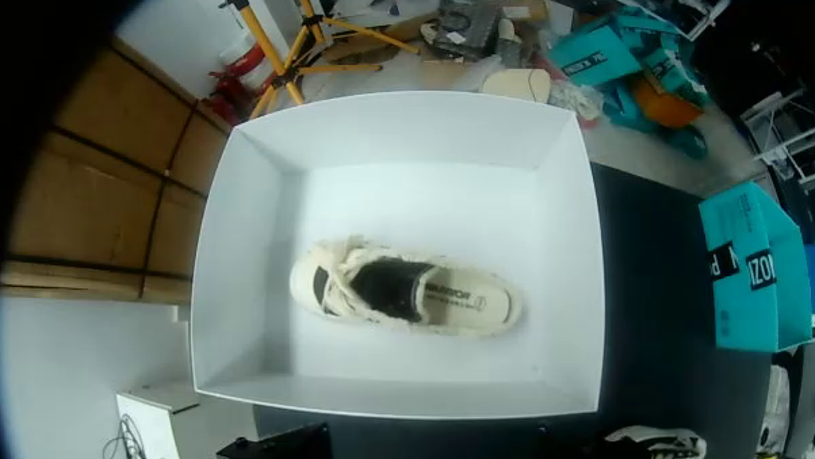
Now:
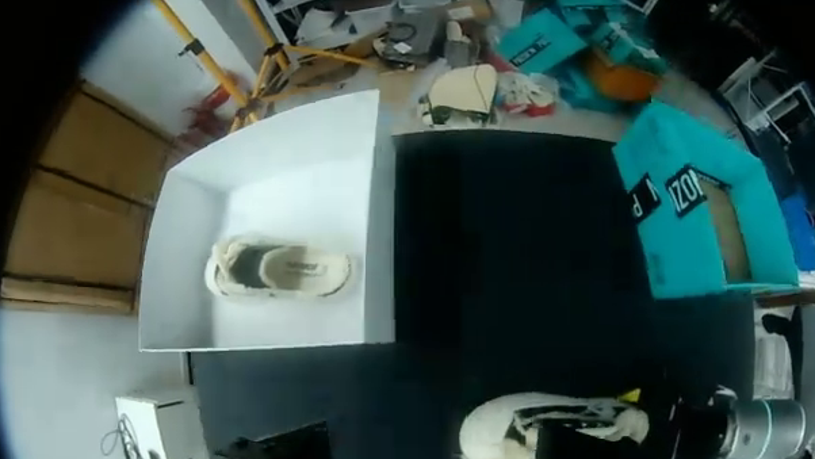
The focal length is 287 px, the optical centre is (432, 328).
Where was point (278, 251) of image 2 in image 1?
[431, 271]
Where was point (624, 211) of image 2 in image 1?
[701, 264]
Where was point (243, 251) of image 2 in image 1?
[374, 263]
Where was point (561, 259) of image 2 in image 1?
[666, 310]
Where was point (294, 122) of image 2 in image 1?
[460, 108]
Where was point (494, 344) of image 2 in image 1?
[617, 385]
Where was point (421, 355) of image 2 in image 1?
hidden
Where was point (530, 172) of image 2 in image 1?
[648, 222]
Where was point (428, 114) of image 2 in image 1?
hidden
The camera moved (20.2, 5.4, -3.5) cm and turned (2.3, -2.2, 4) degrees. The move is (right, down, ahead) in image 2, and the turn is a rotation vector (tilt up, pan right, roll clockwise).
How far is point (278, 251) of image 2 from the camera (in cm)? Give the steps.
Match in image 1: (431, 271)
Lens distortion: too large to triangulate
Estimated depth ≈ 31.7 cm
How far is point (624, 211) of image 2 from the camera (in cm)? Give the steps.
Match in image 1: (701, 264)
Lens distortion: too large to triangulate
Estimated depth ≈ 35.9 cm
